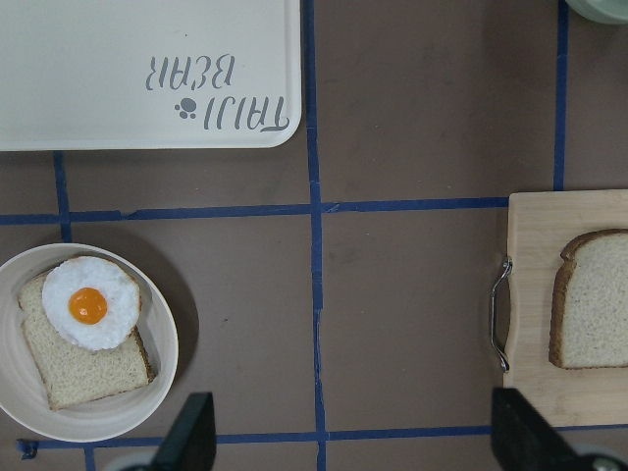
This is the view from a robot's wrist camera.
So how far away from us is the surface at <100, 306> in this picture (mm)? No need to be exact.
426 mm
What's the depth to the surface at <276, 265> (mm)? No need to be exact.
454 mm
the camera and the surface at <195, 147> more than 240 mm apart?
yes
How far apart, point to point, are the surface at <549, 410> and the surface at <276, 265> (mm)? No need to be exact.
315 mm
